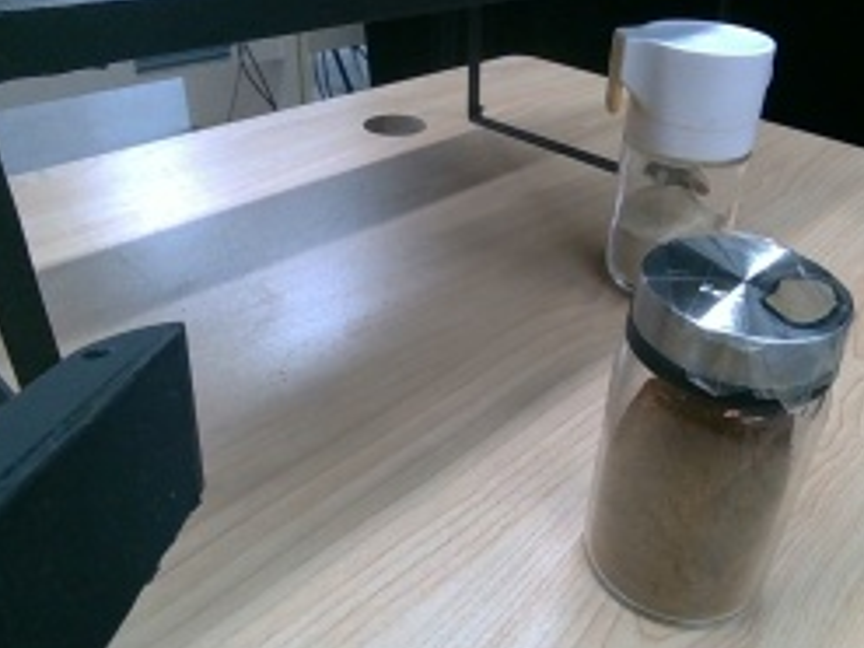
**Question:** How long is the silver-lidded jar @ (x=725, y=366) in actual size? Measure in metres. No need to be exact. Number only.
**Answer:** 0.14

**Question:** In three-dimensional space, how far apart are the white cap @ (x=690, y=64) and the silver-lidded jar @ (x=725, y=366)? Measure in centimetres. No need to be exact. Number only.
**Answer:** 22

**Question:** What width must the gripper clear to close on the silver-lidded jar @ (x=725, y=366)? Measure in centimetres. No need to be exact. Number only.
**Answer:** 6

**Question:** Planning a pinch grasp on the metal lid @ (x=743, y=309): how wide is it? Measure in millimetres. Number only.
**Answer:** 60

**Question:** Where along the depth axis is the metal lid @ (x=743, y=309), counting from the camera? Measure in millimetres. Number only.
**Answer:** 223

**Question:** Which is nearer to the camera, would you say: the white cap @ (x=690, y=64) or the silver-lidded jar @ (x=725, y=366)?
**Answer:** silver-lidded jar

